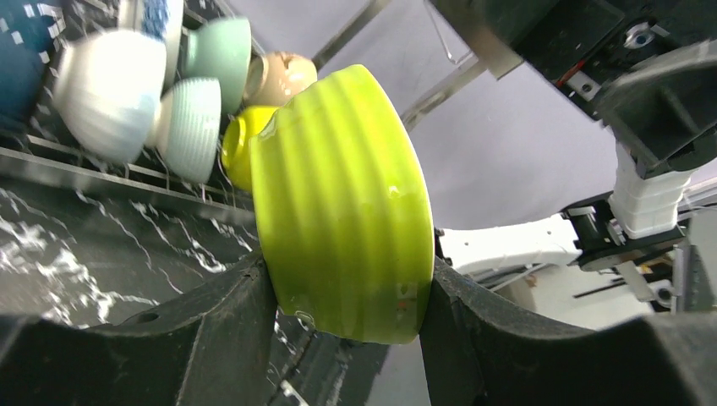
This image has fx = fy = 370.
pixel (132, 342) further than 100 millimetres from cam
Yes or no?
No

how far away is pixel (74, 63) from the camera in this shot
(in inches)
11.0 inches

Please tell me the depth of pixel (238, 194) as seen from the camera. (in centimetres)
49.1 centimetres

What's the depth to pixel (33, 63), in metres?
0.241 metres

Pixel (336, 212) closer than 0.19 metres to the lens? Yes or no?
Yes

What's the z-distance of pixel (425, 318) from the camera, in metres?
0.118 metres

